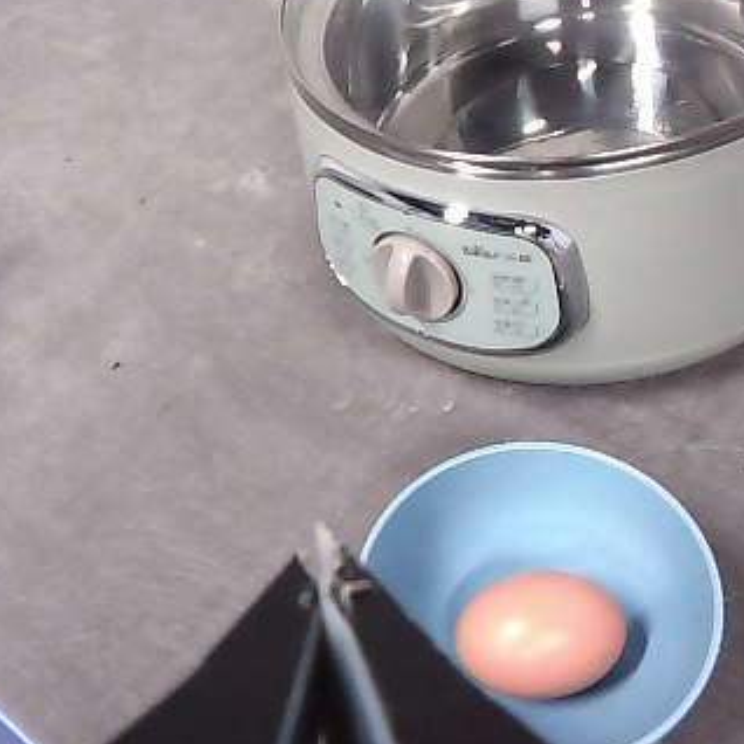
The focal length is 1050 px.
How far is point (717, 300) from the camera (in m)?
0.40
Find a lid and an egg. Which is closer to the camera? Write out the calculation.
Lid: at (455, 50), depth ≈ 50.6 cm
Egg: at (543, 635), depth ≈ 36.1 cm
Depths: 36.1 < 50.6
Closer: egg
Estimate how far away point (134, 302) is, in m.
0.56
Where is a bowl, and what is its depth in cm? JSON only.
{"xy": [522, 506], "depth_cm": 39.9}
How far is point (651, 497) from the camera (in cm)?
36.7
